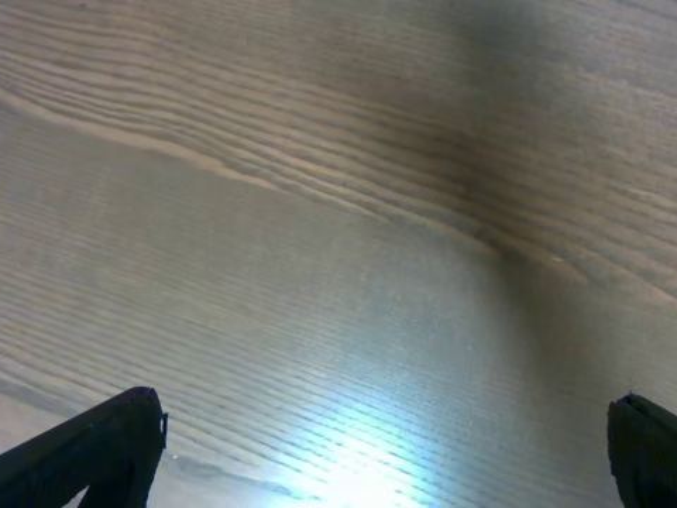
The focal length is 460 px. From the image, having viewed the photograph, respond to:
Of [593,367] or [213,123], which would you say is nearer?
[593,367]

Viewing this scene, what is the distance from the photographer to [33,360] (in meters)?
0.34

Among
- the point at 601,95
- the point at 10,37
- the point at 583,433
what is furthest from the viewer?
the point at 10,37

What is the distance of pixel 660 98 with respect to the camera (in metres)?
0.29

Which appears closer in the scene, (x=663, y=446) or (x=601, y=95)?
(x=663, y=446)

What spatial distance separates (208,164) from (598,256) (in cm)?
27.8

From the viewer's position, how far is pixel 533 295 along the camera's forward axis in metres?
0.29

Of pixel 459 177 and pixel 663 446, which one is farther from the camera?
pixel 459 177

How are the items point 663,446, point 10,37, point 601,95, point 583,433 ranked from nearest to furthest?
point 663,446, point 583,433, point 601,95, point 10,37

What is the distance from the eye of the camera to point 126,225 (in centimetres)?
34.2

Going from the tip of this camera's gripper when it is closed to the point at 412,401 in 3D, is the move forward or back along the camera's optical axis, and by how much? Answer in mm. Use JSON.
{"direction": "forward", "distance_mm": 203}

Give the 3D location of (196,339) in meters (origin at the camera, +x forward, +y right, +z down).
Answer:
(0.325, -0.096, 0.058)

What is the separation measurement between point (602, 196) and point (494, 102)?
0.10 metres

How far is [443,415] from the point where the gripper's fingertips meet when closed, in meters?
0.22

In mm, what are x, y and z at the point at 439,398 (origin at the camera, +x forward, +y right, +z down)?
(295, 66, 95)

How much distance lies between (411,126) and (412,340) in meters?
0.15

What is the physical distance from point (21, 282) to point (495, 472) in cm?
35.3

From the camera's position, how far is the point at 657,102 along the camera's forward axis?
0.29m

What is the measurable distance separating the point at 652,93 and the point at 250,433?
0.36 meters

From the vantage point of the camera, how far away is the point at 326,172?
0.32 meters

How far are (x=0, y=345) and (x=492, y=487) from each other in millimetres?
352

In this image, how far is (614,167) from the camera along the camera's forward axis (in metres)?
0.29

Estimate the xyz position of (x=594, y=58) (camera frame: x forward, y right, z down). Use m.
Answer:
(0.303, 0.180, -0.138)

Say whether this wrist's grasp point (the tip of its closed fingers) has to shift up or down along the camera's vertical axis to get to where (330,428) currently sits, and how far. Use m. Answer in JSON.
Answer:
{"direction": "down", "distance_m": 0.081}

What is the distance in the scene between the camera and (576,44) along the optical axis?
0.31 meters

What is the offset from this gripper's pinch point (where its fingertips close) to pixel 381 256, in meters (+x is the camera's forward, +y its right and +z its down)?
(0.216, 0.021, -0.032)

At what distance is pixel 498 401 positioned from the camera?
0.29 metres
